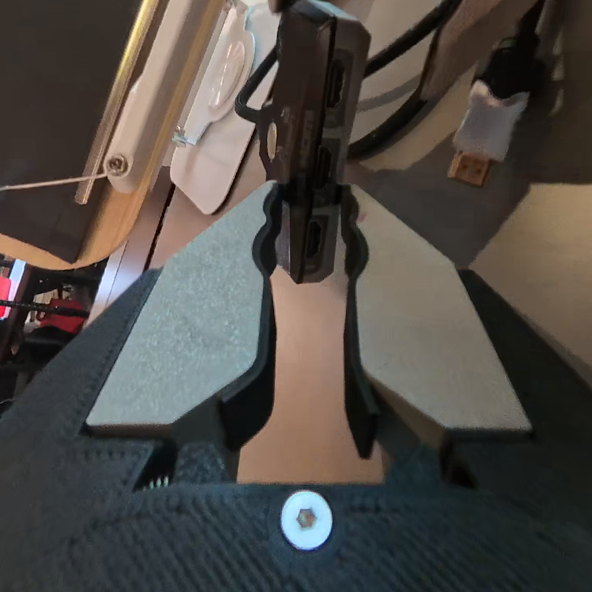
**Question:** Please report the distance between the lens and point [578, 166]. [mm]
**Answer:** 125

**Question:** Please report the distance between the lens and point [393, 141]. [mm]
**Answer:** 191

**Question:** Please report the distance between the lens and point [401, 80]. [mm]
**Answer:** 191

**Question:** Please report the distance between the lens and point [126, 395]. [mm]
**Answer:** 73

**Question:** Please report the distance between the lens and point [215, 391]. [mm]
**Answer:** 72

